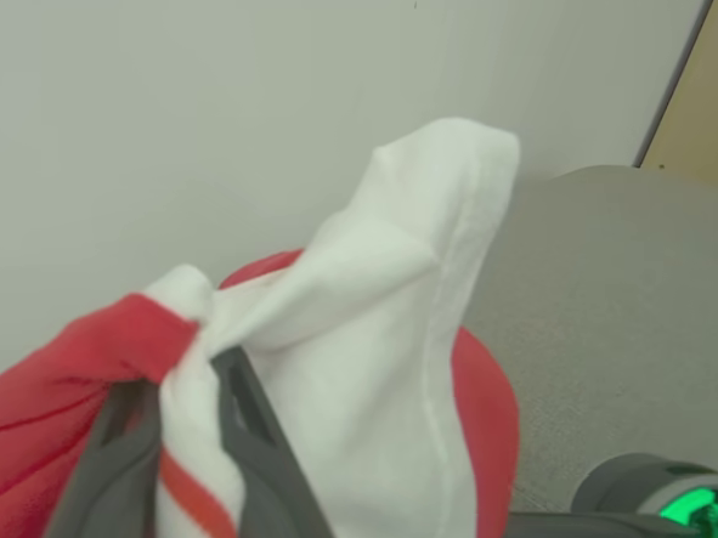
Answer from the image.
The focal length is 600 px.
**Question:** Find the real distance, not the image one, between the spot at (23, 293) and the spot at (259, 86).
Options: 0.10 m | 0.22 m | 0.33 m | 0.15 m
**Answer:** 0.33 m

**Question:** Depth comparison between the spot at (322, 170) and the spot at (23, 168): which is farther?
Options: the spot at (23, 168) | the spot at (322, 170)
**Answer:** the spot at (322, 170)

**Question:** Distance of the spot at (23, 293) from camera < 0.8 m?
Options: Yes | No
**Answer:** Yes

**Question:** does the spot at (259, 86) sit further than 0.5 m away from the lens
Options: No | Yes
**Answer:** Yes

